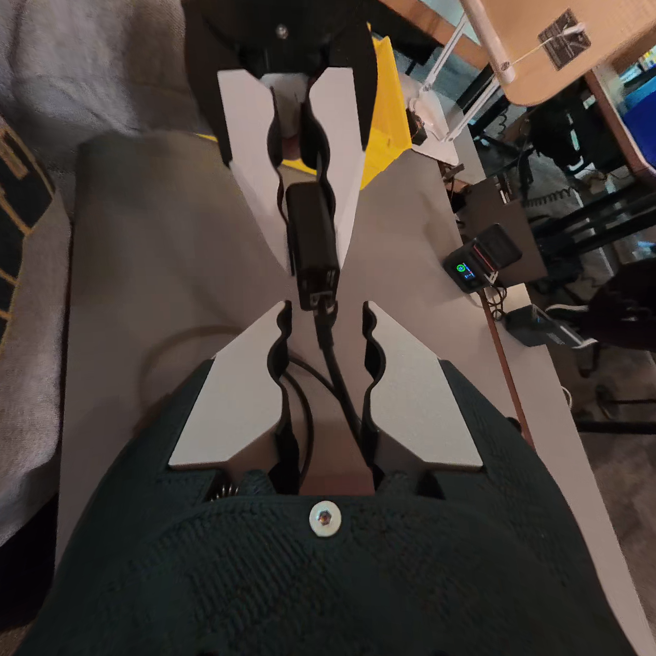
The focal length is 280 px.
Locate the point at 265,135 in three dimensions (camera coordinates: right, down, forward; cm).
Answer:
(-3.1, -9.8, 13.9)

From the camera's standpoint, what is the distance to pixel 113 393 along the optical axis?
23.0 cm

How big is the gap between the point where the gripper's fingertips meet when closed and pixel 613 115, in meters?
1.93

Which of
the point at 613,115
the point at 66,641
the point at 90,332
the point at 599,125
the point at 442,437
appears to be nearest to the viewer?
the point at 66,641

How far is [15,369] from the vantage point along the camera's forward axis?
17.8 centimetres

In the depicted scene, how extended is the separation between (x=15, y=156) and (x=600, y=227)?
130.63 inches

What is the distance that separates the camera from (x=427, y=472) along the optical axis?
0.205 ft

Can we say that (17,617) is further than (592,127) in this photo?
No

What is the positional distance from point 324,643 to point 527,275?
0.67m

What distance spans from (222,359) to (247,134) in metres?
0.12

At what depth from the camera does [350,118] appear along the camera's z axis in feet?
0.47

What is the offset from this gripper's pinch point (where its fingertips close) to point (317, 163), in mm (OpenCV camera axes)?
(-6, -88, 17)

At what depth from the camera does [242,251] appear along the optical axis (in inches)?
12.66

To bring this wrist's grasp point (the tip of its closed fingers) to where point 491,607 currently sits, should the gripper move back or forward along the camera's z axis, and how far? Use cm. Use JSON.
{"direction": "back", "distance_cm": 11.3}

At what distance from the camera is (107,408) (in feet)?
0.74

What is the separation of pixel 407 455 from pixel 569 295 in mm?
2618

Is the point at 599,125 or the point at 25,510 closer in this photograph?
the point at 25,510

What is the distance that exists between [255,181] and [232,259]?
18.7 cm

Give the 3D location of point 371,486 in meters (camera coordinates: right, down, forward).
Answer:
(0.050, 0.179, 0.312)

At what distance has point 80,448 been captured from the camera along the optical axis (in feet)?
0.69

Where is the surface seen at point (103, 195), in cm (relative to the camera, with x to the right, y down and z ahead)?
(-22.1, -12.9, 27.0)

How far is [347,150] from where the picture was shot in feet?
0.48

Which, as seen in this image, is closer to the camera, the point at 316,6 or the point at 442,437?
the point at 442,437

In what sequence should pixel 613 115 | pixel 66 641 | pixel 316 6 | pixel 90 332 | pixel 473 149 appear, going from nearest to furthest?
1. pixel 66 641
2. pixel 316 6
3. pixel 90 332
4. pixel 473 149
5. pixel 613 115

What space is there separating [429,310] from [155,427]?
42.8cm

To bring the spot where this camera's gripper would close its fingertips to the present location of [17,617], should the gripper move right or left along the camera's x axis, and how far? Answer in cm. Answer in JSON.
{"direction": "left", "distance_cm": 26.6}

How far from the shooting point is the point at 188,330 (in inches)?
10.67
